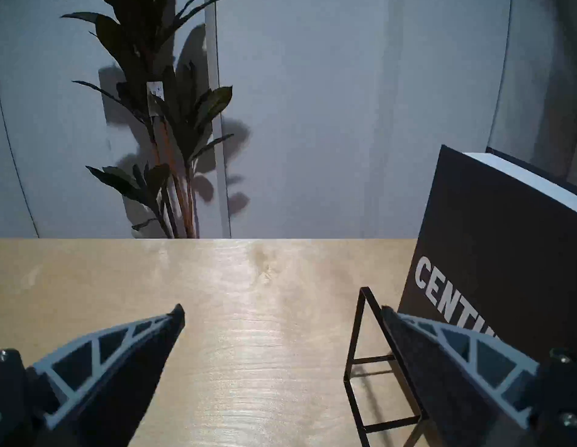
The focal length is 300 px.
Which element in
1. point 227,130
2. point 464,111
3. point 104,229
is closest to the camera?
point 464,111

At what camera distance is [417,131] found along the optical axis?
1310 mm

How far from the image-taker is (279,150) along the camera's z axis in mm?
1542

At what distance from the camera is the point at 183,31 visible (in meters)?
1.118

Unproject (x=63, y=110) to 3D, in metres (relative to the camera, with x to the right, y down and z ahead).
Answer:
(-1.187, -0.601, 1.403)

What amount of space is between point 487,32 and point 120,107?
64.62 inches

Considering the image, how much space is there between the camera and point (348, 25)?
1279mm

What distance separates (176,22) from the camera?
37.80 inches

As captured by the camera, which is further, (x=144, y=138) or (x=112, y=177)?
(x=144, y=138)

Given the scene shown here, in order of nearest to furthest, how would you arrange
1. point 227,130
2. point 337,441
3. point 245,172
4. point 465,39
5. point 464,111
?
1. point 337,441
2. point 465,39
3. point 464,111
4. point 227,130
5. point 245,172

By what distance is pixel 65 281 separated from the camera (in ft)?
1.511

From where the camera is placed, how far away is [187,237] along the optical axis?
1428 mm

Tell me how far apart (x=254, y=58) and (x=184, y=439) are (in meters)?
1.468

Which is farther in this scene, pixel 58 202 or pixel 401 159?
pixel 58 202

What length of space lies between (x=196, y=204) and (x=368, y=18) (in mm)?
1189

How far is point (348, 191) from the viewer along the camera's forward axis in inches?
64.56

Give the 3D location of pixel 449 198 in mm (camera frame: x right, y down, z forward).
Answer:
(121, -19, 216)

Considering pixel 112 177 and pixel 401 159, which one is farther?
pixel 401 159

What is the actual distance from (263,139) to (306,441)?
1422 millimetres

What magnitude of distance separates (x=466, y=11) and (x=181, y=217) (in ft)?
5.231

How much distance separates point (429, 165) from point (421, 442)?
134.7 cm

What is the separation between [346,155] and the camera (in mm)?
1549

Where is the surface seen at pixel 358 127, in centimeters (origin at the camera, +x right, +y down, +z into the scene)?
(35.3, -48.8, 148.4)
